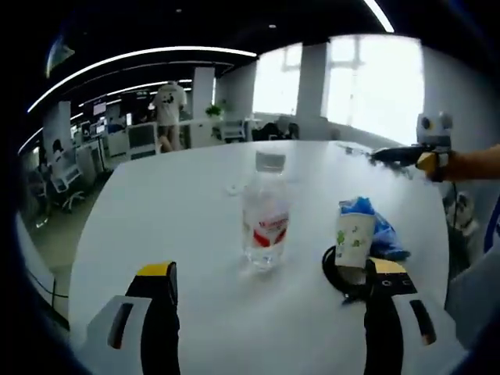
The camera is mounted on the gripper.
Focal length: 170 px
Question: If I tell someone standing where the camera is to look left of the white cap at pixel (266, 162) to find the paper cup at pixel (355, 226), is that correct advice?
[A] no
[B] yes
Answer: A

Question: Someone behind the camera has a finger on the white cap at pixel (266, 162). Should I tell them to slide it right or left to reach the paper cup at pixel (355, 226)?
[A] left
[B] right
Answer: B

Question: If the image were displayed upside down on a monitor, which of the paper cup at pixel (355, 226) or the white cap at pixel (266, 162) would a viewer see further down the screen?
[A] the white cap
[B] the paper cup
Answer: A

